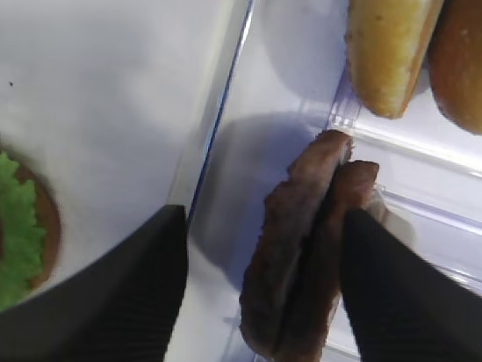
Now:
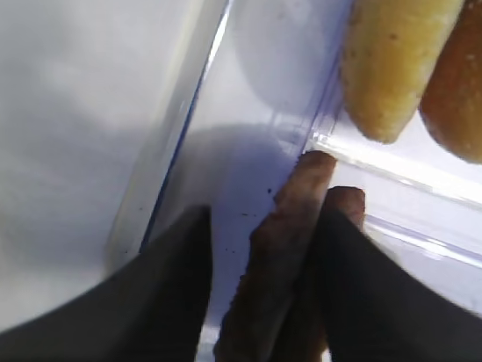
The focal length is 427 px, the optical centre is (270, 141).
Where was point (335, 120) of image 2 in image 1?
[360, 105]
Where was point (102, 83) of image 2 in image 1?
[151, 82]
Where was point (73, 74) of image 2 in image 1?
[127, 75]
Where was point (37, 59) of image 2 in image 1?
[98, 64]
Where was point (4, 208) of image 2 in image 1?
[77, 192]
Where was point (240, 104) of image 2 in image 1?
[270, 94]
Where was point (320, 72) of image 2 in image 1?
[344, 60]
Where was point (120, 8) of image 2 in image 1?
[164, 15]
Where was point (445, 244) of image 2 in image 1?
[476, 222]
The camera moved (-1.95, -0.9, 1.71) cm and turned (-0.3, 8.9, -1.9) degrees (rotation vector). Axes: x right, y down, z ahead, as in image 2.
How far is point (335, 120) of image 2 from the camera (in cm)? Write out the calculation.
Same point in image 1: (360, 105)
Lens distortion: small
Without the rotation = (360, 105) rotated by (0.3, -8.9, 1.9) degrees = (294, 105)
Disparity in x = 294 - 335 = -41 px
Pixels from centre = 294 - 270 = 24 px
Depth = (focal length × move right - pixels from centre × move ahead) / disparity = (427 × (-1.95) - 24 × 1.71) / (-41) = (-832.65 - 41.04) / (-41) = -873.69 / (-41) = 21.3 cm
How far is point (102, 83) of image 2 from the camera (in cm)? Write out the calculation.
Same point in image 1: (151, 82)
Lens distortion: small
Without the rotation = (151, 82) rotated by (0.3, -8.9, 1.9) degrees = (78, 71)
Disparity in x = 78 - 102 = -24 px
Pixels from centre = 78 - 270 = -192 px
Depth = (focal length × move right - pixels from centre × move ahead) / disparity = (427 × (-1.95) - (-192) × 1.71) / (-24) = (-832.65 - (-328.32)) / (-24) = -504.33 / (-24) = 21.0 cm
